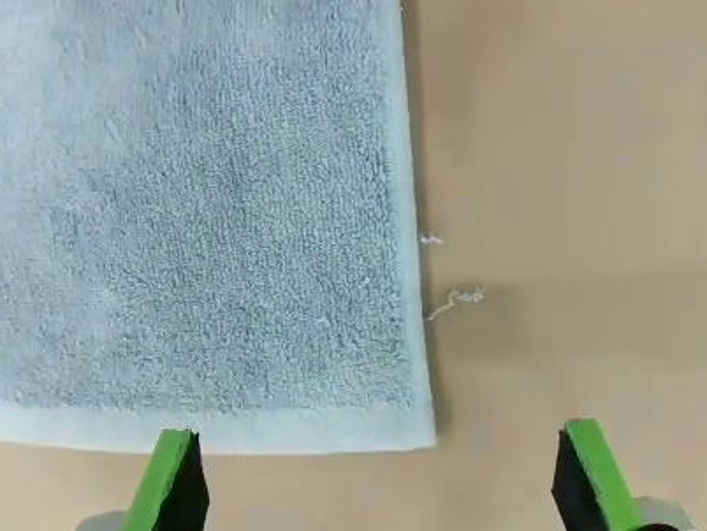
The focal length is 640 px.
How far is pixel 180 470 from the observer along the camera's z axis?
12.0 cm

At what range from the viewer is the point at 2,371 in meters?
0.240

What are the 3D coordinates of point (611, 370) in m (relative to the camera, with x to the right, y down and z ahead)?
(0.086, 0.035, 0.200)

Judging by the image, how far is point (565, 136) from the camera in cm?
18.1

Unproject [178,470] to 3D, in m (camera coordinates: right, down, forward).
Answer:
(-0.035, 0.041, 0.119)

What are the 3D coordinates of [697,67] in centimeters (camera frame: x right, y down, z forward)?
(10.4, -6.1, 16.8)

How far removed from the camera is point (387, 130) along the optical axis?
0.621ft

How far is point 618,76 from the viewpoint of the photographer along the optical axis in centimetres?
17.3

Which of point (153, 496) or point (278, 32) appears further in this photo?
point (278, 32)

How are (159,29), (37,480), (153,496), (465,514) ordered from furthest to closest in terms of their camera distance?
1. (37,480)
2. (465,514)
3. (159,29)
4. (153,496)

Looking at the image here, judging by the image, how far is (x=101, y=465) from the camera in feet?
0.805

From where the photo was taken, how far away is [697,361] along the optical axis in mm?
194

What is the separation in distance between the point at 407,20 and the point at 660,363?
0.455ft

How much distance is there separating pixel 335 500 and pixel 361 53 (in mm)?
160

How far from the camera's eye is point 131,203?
209 mm

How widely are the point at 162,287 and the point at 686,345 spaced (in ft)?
0.594

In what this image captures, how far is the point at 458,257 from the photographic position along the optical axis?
7.76 inches

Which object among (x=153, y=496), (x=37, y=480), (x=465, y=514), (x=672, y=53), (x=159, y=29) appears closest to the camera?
(x=153, y=496)

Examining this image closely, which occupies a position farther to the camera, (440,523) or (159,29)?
(440,523)

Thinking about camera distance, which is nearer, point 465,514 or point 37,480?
point 465,514

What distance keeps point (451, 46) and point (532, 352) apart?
101mm

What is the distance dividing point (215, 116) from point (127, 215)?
0.156 ft
